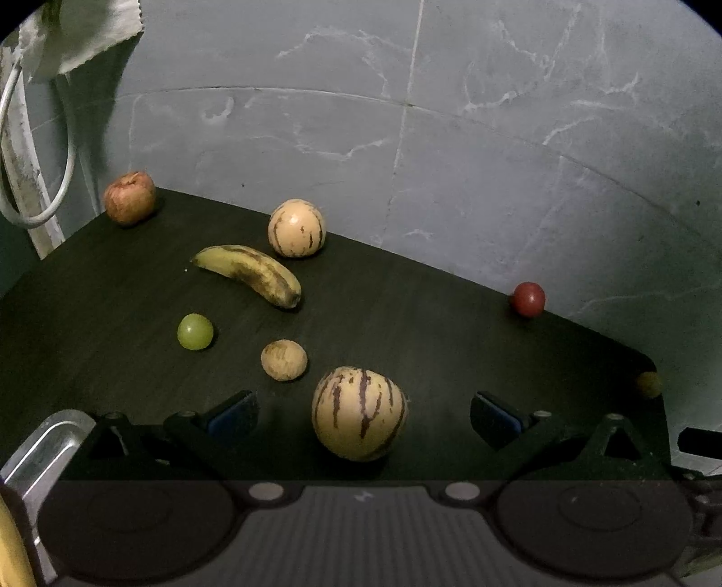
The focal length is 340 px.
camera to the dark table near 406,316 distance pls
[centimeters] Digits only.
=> 27.0
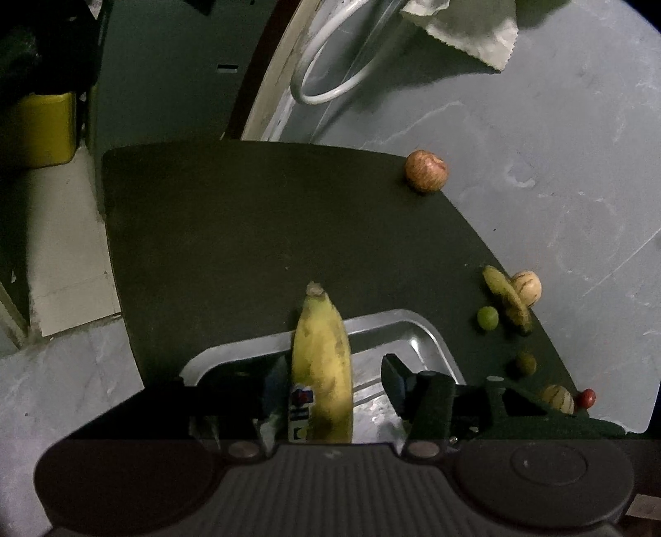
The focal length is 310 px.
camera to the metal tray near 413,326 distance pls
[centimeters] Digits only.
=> 24.2
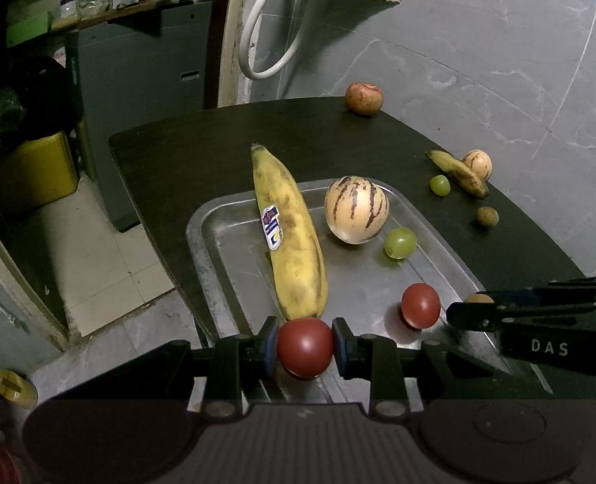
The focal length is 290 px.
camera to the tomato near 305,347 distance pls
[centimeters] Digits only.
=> 13.3
